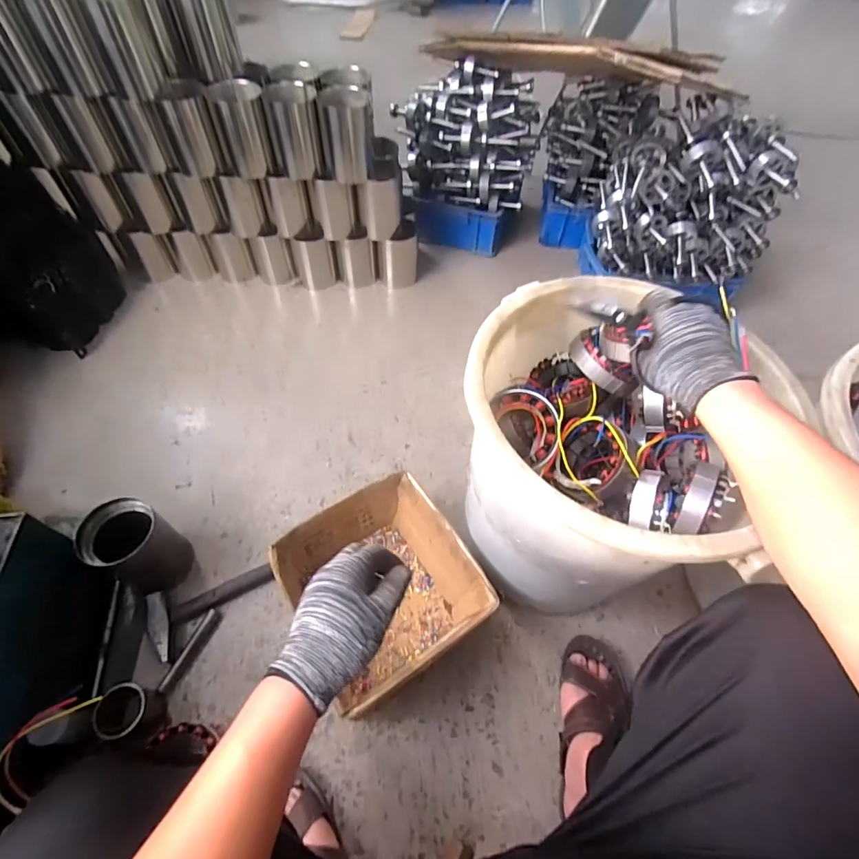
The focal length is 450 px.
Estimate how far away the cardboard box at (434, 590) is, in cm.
80.9
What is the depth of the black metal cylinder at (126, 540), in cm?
81.7
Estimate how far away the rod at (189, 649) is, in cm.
79.5
